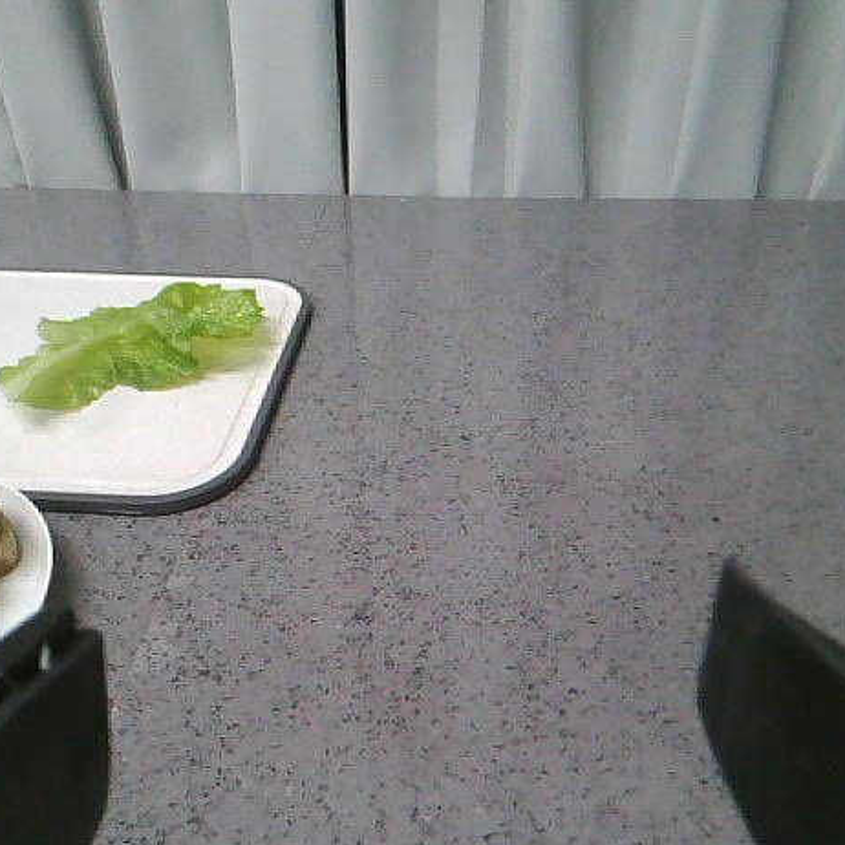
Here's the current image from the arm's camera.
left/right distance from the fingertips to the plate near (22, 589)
I'd say 14.9 cm to the left.
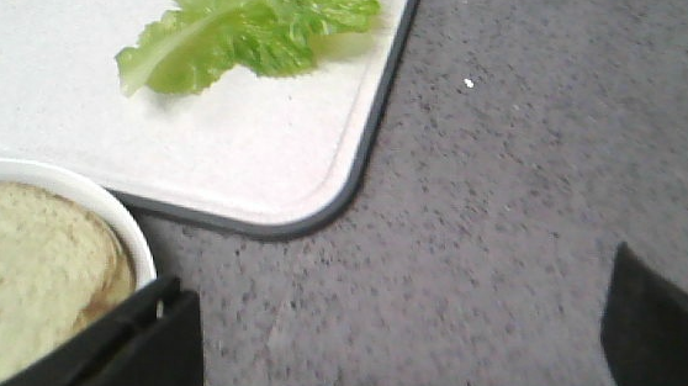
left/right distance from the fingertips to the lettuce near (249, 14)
I'd say 8.6 cm to the left.
